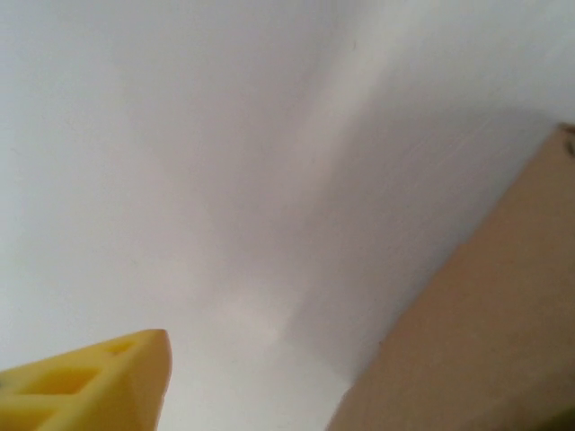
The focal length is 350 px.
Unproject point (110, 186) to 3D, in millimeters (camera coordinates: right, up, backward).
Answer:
(-69, 12, -139)

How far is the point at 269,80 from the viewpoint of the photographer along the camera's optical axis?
87 millimetres

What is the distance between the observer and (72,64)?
0.119 m

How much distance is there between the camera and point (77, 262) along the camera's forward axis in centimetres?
18.2

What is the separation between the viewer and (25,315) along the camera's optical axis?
0.866ft

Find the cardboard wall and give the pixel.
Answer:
(485,332)

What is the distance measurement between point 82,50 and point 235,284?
0.307ft

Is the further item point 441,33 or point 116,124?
point 116,124

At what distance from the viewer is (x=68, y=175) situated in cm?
15.0

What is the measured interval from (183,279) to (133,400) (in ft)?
0.231

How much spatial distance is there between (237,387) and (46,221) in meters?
0.128

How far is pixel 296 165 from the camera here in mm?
94

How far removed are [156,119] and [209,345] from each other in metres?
0.098

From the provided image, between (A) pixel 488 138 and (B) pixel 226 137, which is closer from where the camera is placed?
(A) pixel 488 138

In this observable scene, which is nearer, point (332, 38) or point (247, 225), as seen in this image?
point (332, 38)

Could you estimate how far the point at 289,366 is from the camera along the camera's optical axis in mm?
134

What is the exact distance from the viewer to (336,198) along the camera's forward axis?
0.305 feet

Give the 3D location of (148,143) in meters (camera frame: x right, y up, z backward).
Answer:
(-0.046, 0.024, -0.118)
